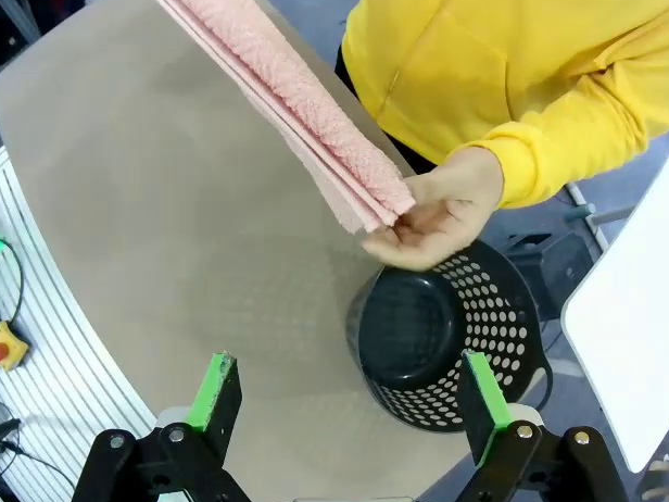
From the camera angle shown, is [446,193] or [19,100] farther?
[19,100]

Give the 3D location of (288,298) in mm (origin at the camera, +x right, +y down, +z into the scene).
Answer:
(-72, 74, 611)

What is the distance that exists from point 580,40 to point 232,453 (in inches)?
29.87

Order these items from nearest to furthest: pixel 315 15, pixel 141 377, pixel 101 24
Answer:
pixel 141 377 < pixel 101 24 < pixel 315 15

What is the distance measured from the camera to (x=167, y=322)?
57.6 centimetres

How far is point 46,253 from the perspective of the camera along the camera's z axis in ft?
2.23

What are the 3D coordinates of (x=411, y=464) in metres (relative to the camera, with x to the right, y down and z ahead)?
(0.133, 0.369, 0.606)

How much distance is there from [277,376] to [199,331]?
14.1 centimetres

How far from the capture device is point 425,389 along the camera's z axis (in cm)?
58.2

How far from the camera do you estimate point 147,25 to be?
0.63 meters

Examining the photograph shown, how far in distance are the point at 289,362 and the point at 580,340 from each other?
602mm

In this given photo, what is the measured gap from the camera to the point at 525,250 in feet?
4.44

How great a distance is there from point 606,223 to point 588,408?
39.07 inches

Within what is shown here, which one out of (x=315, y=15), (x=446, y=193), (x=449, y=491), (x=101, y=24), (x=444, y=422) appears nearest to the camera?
(x=446, y=193)

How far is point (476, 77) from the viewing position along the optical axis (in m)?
0.48

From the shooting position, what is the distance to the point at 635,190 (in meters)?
1.86

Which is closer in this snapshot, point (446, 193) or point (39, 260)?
point (446, 193)

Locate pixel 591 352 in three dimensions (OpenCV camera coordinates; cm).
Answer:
(55.9, 21.7, 70.9)

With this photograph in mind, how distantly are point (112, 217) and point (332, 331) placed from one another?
0.41m

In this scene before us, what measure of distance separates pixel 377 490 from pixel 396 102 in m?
0.67

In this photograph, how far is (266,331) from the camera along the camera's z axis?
59.9cm

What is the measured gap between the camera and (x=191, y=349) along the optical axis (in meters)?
0.58

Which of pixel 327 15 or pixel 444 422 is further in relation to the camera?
pixel 327 15
